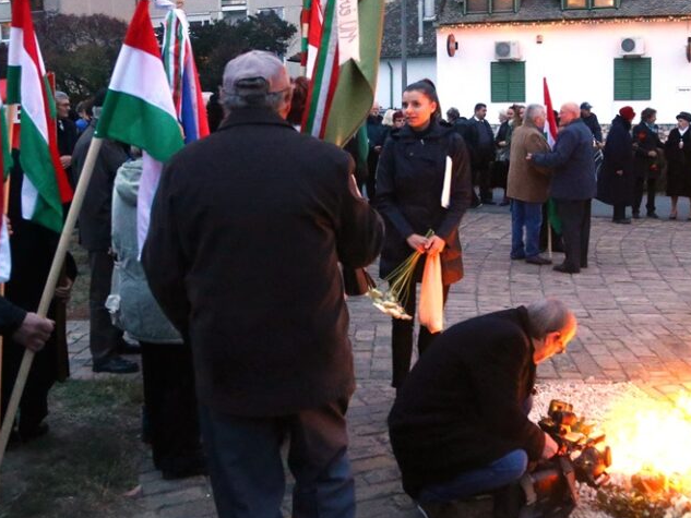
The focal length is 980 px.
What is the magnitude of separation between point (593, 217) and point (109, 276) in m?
10.8

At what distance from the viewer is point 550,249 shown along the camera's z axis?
474 inches

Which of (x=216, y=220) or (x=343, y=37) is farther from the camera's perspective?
(x=343, y=37)

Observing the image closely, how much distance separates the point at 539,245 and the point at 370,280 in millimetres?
7877

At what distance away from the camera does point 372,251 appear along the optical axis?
11.5ft

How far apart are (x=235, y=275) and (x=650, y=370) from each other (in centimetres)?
463

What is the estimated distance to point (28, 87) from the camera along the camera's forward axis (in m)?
4.63

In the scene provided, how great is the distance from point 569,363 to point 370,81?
350 centimetres

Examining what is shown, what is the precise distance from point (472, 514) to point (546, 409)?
1683mm

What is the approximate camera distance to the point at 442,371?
4.26 m

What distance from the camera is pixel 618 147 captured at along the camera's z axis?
1400 centimetres

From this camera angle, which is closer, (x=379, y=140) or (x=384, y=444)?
(x=384, y=444)

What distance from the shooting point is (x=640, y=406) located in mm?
6029

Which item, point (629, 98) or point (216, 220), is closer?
point (216, 220)

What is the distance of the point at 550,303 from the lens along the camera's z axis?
13.7 feet

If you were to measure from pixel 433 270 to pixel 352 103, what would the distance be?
1.81 m

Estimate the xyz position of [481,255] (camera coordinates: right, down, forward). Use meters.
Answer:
(1.74, -0.04, 12.43)

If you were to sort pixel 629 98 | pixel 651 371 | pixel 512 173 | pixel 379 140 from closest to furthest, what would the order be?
pixel 651 371 < pixel 512 173 < pixel 379 140 < pixel 629 98

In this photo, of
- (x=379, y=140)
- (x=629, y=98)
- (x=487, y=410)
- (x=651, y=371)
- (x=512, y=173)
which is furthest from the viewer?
(x=629, y=98)

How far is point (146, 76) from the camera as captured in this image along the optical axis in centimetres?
419

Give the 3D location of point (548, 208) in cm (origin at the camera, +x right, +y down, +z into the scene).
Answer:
(250, -62, 1194)

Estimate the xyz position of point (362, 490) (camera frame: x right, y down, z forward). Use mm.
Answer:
(88, 1154, 4889)

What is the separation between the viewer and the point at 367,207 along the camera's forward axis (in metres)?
3.43
